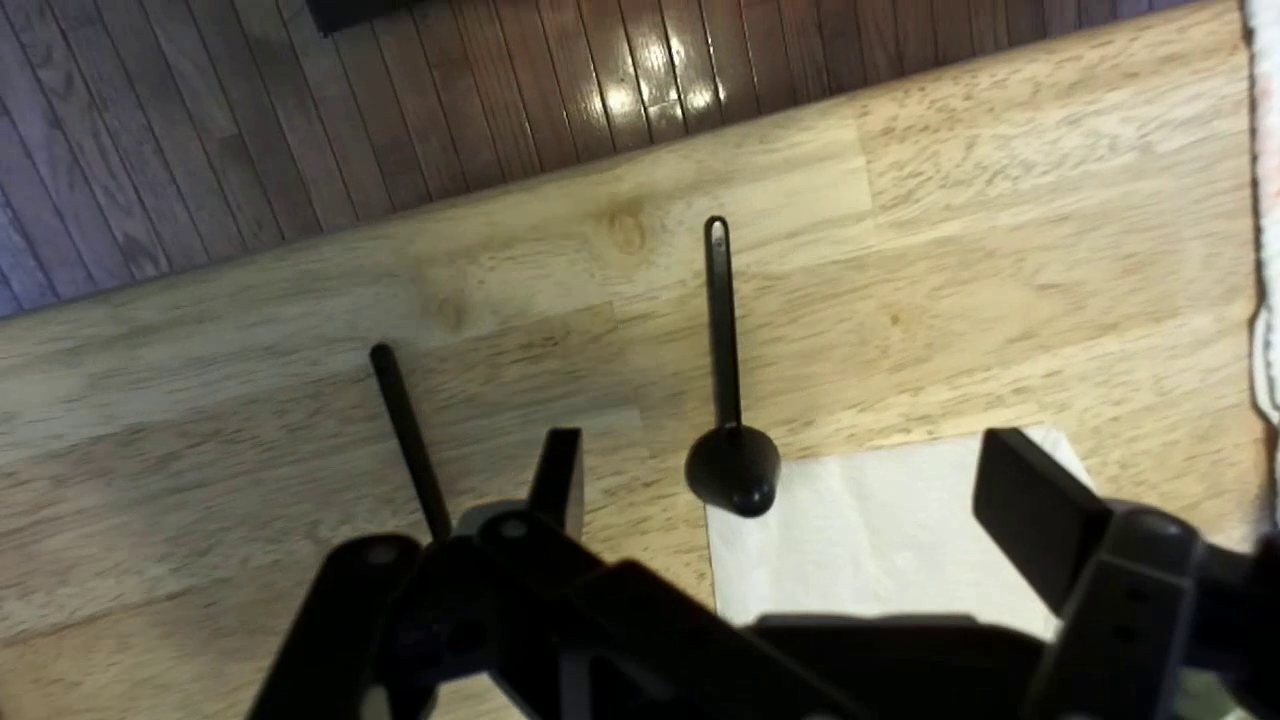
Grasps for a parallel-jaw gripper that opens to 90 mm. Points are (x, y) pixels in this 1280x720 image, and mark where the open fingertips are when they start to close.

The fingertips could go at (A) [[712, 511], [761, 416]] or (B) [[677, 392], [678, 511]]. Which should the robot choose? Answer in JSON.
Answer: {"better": "A", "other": "slips"}

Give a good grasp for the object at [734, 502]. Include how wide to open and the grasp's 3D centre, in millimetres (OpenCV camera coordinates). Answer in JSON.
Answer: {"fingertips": [[712, 530], [753, 386]], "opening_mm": 59, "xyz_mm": [34, 36, 274]}

